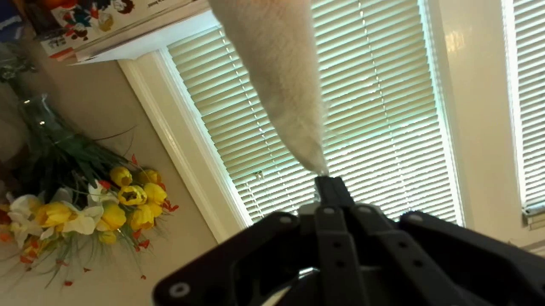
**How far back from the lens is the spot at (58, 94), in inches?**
28.7in

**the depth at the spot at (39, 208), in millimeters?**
619mm

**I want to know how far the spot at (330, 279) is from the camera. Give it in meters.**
0.081m

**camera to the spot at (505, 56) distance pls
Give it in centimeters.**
73.9cm

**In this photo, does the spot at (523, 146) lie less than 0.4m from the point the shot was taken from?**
No

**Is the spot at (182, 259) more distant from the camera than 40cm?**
Yes

